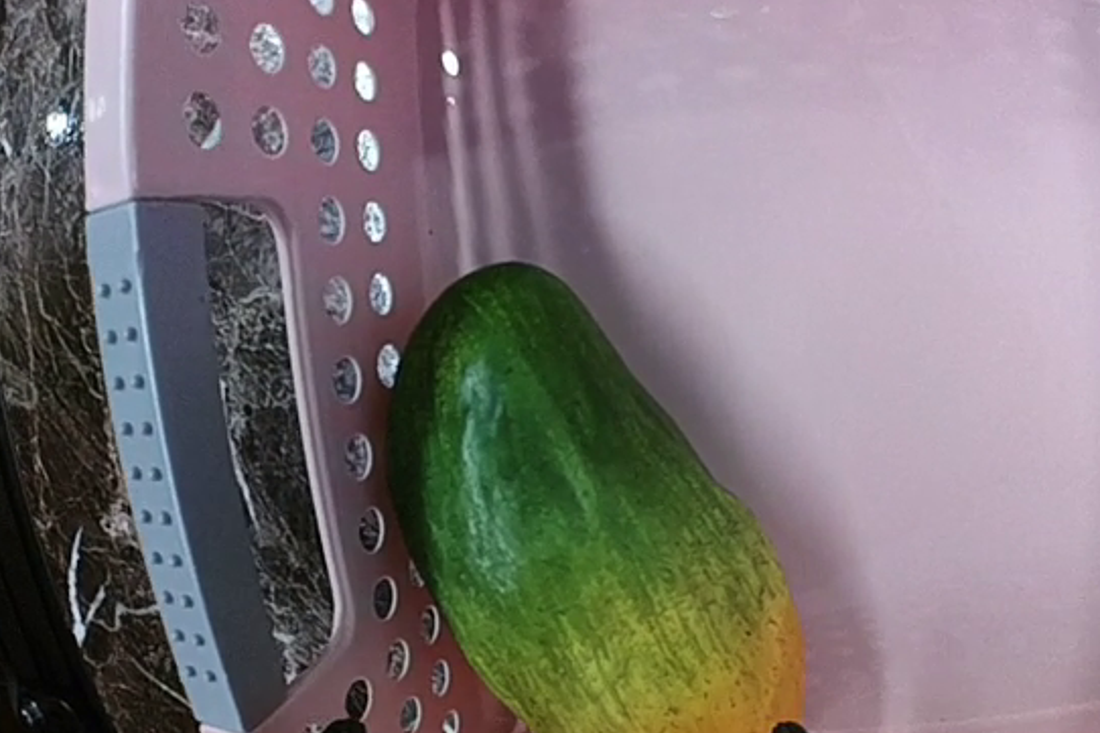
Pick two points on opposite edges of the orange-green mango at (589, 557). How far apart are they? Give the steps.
Physical size ≈ 5.3 cm
Edges: (466, 657), (703, 467)
Size in the image = √((703 - 466)² + (657 - 467)²) = 304 px
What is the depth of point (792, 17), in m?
0.124
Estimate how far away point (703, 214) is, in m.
0.137
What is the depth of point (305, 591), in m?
0.183
